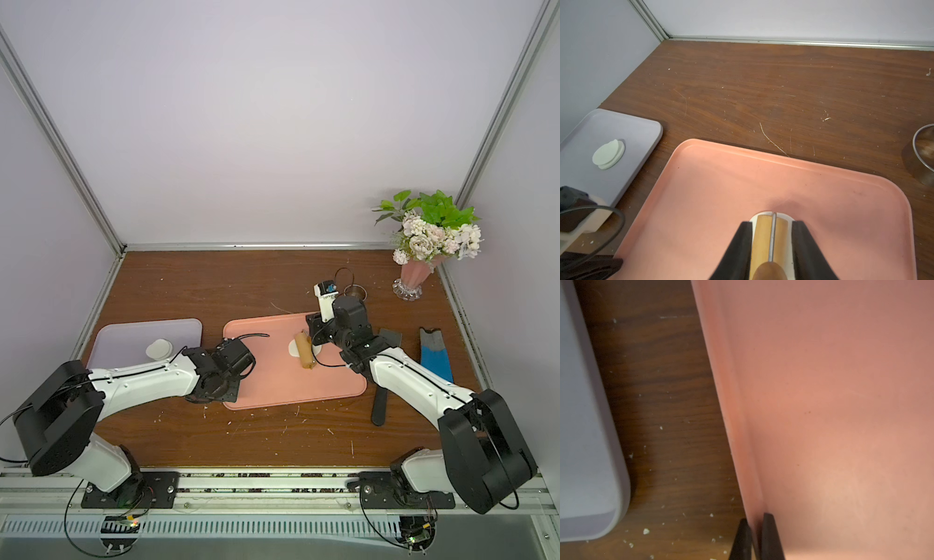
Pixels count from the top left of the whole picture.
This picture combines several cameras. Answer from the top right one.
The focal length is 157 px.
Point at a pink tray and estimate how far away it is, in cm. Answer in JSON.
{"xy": [726, 193], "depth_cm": 26.9}
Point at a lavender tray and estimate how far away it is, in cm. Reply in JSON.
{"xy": [639, 136], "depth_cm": 39.1}
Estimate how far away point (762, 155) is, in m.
0.28
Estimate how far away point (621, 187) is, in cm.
32.2
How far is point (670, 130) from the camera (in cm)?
38.2
